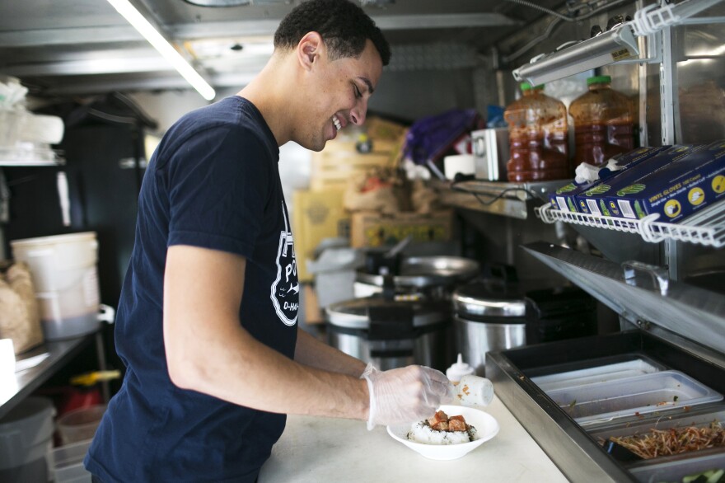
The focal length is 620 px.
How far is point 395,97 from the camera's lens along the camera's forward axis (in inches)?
188

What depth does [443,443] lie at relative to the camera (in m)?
1.58

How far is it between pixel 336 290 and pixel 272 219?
2704 mm

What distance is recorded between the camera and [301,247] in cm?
448

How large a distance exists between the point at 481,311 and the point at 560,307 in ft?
0.96

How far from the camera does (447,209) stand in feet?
13.6

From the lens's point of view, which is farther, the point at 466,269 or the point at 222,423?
the point at 466,269

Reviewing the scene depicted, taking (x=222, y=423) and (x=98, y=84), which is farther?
(x=98, y=84)

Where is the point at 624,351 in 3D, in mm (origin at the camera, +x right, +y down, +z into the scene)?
(849, 356, 2014)

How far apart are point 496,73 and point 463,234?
1.10m

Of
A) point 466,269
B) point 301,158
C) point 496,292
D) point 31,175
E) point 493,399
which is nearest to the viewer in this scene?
point 493,399

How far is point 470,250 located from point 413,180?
0.63 m

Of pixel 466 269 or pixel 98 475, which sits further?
pixel 466 269

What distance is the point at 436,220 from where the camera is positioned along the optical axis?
412 centimetres

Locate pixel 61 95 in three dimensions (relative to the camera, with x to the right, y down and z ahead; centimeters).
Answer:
(-218, -106, 451)

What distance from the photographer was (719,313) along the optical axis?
1162 mm

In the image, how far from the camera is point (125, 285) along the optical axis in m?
1.49

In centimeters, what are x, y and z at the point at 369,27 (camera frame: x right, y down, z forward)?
(2, -51, 149)

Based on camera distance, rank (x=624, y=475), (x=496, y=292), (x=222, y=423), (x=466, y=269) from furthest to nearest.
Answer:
(x=466, y=269) → (x=496, y=292) → (x=222, y=423) → (x=624, y=475)

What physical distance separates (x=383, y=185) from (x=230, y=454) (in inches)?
115

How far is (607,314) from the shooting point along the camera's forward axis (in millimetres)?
2426

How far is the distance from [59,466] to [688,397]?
111 inches

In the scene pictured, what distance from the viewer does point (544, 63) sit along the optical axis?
5.88 ft
